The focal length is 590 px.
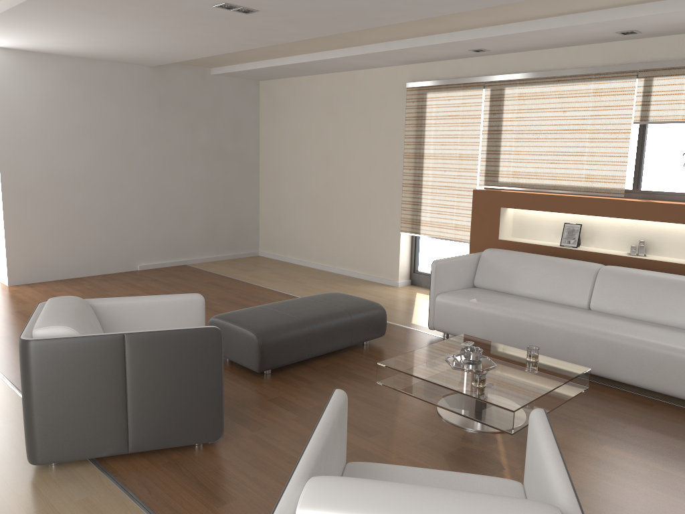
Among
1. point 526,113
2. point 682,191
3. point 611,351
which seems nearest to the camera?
point 611,351

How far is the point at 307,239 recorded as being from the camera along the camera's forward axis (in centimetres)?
804

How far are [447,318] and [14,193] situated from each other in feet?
15.8

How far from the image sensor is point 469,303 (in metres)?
4.76

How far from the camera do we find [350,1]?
12.9ft

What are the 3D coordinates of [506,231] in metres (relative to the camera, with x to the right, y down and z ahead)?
(1.64, -0.26, 5.93)

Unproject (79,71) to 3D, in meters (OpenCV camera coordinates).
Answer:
(-2.97, -2.09, 6.70)

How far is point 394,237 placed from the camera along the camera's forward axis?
22.8ft

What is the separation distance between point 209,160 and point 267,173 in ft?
2.86

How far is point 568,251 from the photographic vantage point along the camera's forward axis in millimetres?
5363

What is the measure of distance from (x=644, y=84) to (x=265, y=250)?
547 cm

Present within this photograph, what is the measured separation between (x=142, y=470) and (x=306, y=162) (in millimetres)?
5572

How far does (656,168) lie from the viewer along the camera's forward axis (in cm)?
509

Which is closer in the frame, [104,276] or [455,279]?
[455,279]

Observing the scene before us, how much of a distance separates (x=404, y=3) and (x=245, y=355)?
2580 millimetres

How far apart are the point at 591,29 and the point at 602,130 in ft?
3.05

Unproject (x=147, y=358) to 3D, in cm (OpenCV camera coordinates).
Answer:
(-93, 49, 284)

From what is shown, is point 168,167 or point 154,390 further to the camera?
point 168,167

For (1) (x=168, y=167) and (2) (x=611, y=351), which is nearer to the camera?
(2) (x=611, y=351)

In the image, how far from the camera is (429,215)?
6.53 m

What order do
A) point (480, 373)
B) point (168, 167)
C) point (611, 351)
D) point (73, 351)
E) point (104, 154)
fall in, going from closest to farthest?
point (73, 351)
point (480, 373)
point (611, 351)
point (104, 154)
point (168, 167)

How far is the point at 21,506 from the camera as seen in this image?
253 cm

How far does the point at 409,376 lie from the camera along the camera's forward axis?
11.0ft
